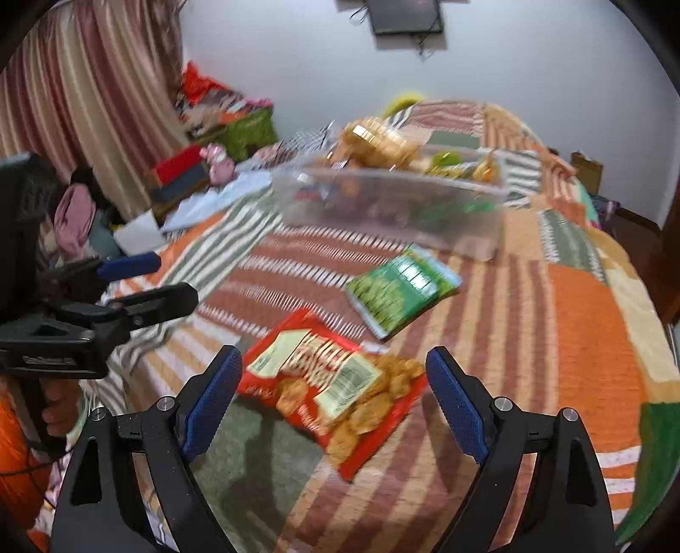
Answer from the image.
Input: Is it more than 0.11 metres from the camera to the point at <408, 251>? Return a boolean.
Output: true
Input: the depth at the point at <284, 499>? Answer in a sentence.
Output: The z-distance from the camera to the point at <284, 499> is 0.097 metres.
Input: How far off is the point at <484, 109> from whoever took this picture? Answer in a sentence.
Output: From the viewpoint of this photo, the point at <484, 109> is 0.508 metres away.
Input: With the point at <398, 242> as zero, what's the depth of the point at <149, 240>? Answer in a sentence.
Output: From the viewpoint, the point at <149, 240> is farther than the point at <398, 242> by approximately 0.440 metres.
